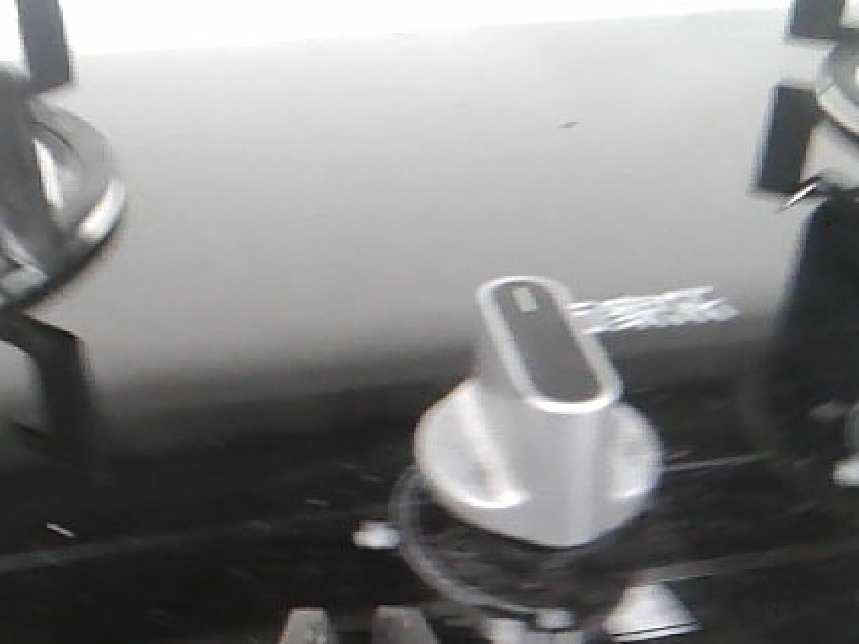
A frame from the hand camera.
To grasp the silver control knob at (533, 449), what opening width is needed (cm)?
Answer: 3.9 cm.
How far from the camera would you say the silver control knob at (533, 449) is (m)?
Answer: 0.165 m.
